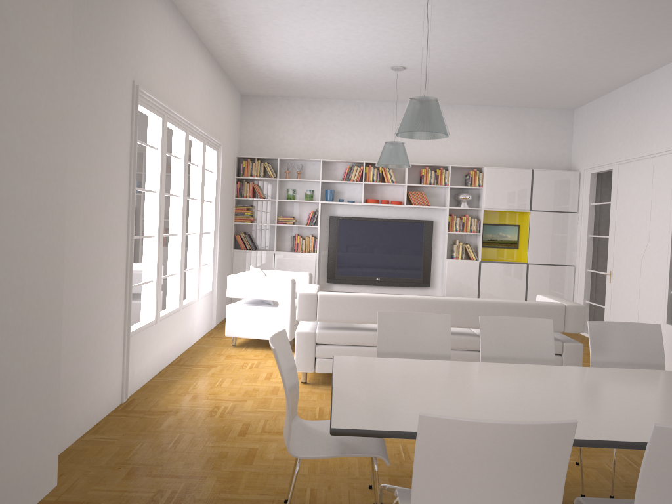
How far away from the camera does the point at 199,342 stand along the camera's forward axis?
22.9 feet

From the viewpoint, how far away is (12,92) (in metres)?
2.56

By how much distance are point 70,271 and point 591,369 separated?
3149mm

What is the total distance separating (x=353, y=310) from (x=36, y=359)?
9.52ft

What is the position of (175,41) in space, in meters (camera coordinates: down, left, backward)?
(-1.90, 1.54, -5.59)

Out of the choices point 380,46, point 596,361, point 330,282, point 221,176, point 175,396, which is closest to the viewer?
point 596,361

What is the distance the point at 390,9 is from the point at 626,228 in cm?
436

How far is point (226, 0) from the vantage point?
5.38m

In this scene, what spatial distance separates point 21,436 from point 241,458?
1.32m

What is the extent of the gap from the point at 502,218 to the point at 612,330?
571 centimetres

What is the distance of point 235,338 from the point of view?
6.80 metres

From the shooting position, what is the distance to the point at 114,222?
14.0 feet

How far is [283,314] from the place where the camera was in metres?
6.61

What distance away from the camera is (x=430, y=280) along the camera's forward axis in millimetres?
9309

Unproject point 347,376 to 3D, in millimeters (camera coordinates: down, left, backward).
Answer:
(683, -57, -2910)

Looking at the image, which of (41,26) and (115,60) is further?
(115,60)

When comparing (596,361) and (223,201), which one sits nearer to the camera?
(596,361)

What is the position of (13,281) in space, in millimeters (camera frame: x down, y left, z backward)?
(188, 1462, -2637)

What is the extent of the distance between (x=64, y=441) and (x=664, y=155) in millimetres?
6675

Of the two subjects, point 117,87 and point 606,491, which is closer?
point 606,491

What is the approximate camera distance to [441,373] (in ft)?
10.0

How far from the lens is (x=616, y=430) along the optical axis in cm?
228

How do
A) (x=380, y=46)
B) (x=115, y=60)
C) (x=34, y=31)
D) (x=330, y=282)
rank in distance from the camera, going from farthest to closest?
(x=330, y=282)
(x=380, y=46)
(x=115, y=60)
(x=34, y=31)
